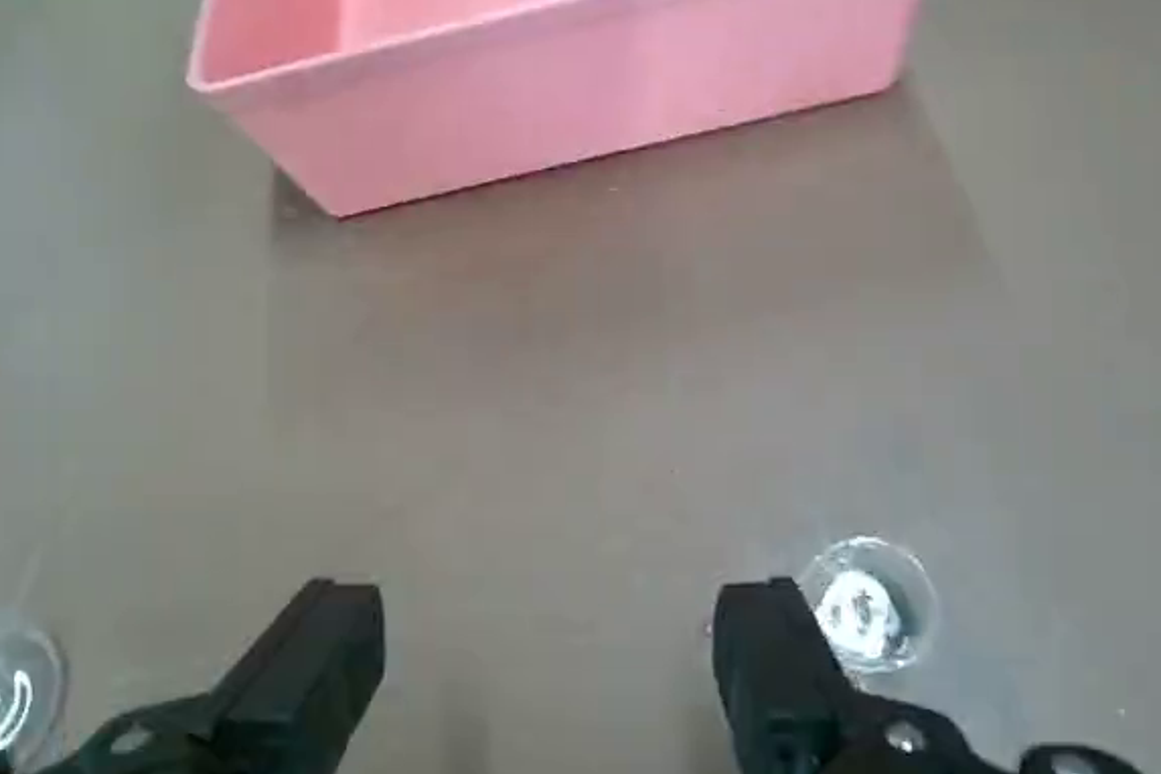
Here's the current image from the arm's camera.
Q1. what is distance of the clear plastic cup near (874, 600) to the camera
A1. roughly 27.7 centimetres

